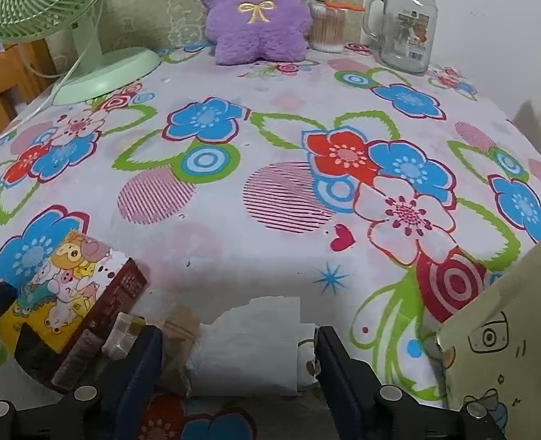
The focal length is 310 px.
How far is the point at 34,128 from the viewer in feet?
0.95

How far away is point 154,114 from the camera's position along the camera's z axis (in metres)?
0.28

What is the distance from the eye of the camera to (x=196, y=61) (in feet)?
1.27

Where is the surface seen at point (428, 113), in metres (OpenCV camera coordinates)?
(0.168, -0.115, 0.284)

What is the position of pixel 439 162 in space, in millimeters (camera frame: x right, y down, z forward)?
(138, -50, 223)

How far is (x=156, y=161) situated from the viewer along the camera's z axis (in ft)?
0.72

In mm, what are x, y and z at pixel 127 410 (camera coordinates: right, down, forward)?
(-36, 48, 62)

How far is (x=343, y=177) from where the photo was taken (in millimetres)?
204

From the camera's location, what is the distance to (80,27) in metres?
0.30

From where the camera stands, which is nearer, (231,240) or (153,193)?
(231,240)

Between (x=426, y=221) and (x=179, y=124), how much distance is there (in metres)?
0.21

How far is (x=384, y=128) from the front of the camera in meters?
0.25

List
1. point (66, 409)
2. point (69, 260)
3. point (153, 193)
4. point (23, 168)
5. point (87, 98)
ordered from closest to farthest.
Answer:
point (66, 409)
point (69, 260)
point (153, 193)
point (23, 168)
point (87, 98)

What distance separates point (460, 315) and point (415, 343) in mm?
35

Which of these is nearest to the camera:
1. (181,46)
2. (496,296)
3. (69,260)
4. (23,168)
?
(496,296)

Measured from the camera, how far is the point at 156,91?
31.6 cm

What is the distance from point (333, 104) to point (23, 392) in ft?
1.07

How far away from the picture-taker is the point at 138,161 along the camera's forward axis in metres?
0.22

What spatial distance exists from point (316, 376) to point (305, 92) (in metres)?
0.28

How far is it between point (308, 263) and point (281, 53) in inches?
12.07

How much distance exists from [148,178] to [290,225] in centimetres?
10.7

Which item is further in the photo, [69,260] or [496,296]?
[69,260]
